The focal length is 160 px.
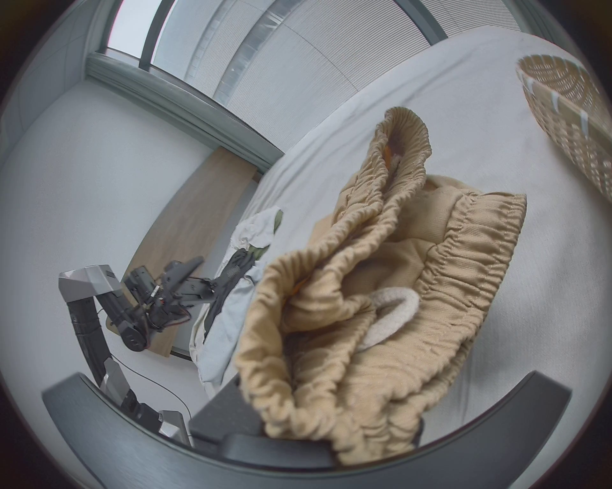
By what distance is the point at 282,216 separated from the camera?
516mm

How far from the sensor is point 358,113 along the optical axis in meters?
0.469

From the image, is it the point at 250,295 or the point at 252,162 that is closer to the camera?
the point at 250,295

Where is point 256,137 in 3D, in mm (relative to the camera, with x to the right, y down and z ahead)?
(-378, -831, 1113)

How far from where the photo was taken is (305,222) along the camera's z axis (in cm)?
37.9

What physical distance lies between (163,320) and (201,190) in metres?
1.033

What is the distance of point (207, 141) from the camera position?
3.665ft

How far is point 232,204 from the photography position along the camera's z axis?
43.96 inches

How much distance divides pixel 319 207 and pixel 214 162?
119.1 centimetres

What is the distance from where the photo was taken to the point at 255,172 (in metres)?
1.325

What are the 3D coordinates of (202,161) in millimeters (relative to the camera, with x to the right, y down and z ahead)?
(-836, -685, 1127)

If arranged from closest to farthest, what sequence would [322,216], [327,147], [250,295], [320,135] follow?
[322,216], [250,295], [327,147], [320,135]

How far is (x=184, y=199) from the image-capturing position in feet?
2.969

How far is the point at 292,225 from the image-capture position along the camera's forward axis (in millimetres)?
428

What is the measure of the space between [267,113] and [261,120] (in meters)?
0.084

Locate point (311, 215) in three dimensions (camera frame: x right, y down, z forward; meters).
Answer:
(0.014, -0.069, 0.375)

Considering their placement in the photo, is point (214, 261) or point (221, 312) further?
point (214, 261)

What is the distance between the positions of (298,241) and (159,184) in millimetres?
1181

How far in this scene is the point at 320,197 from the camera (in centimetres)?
38.0

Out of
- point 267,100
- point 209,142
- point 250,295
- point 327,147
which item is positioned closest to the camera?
point 250,295

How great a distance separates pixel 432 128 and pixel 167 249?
46.36 inches

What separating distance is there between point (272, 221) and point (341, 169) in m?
0.267

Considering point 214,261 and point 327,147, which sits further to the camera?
point 214,261
